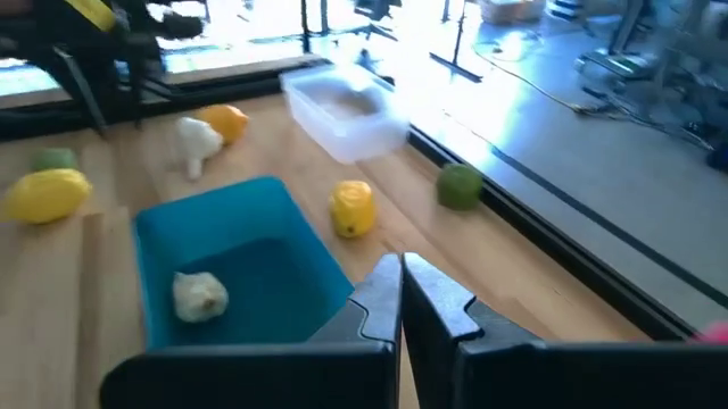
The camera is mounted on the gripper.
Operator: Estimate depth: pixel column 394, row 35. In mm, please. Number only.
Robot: 3524
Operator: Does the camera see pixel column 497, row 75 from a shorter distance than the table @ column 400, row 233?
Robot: Nope
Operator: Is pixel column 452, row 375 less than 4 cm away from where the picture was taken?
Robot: Nope
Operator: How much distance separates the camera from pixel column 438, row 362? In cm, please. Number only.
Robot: 6.8
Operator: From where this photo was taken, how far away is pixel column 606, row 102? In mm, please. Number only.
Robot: 2781
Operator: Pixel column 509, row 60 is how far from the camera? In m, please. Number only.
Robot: 3.464
